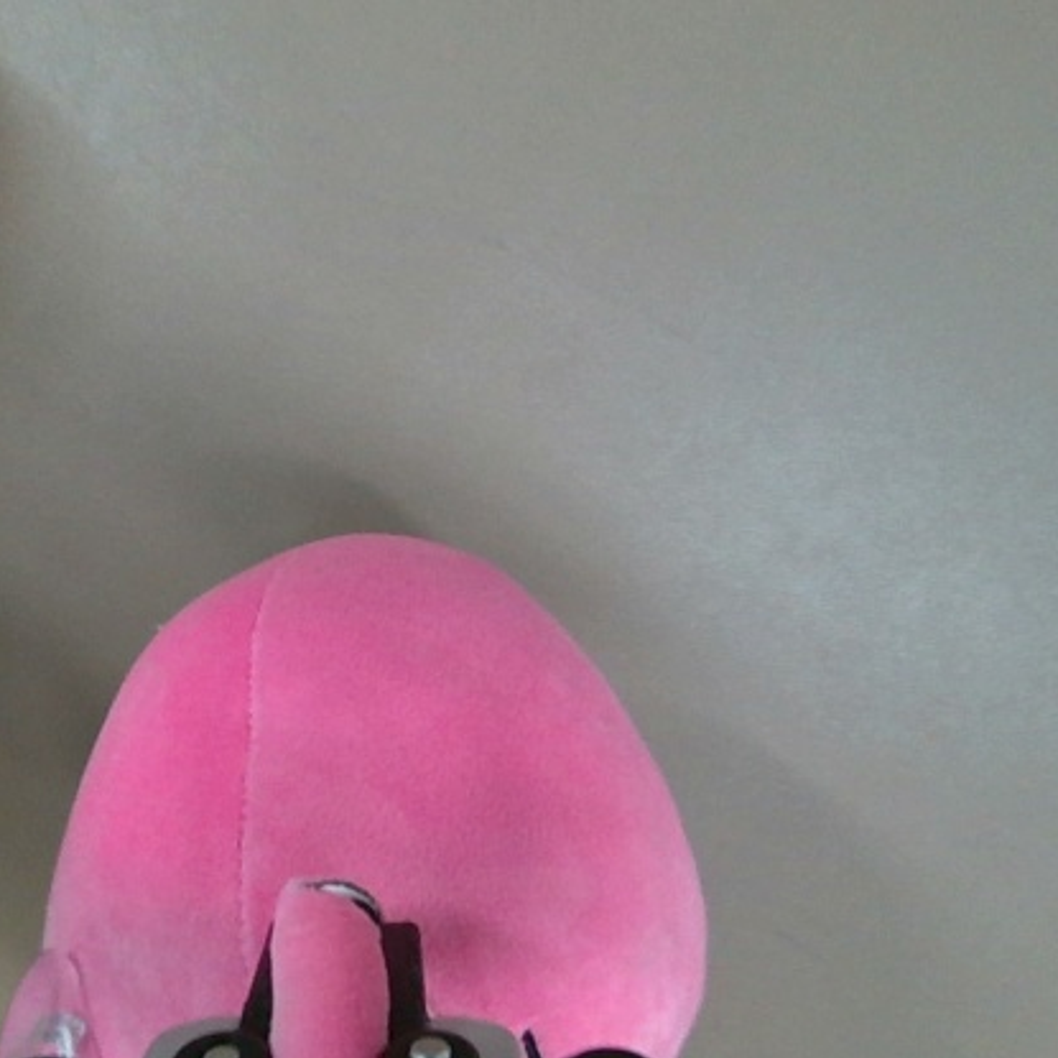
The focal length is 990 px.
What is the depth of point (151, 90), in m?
0.39
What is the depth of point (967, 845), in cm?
35.7
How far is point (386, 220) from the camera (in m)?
0.38
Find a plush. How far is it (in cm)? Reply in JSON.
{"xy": [368, 715], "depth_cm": 19.4}
